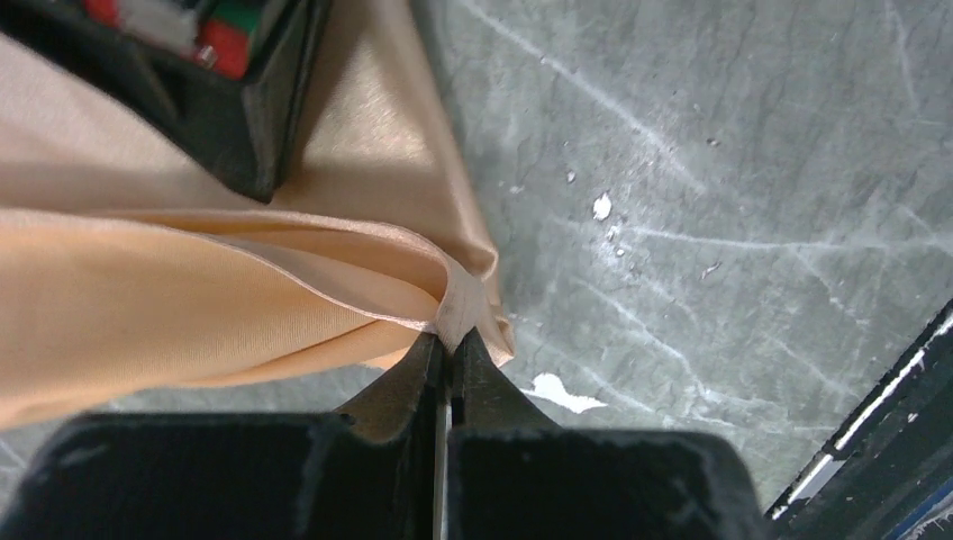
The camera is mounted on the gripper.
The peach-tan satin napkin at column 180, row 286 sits 4 inches from the gripper's fingertips.
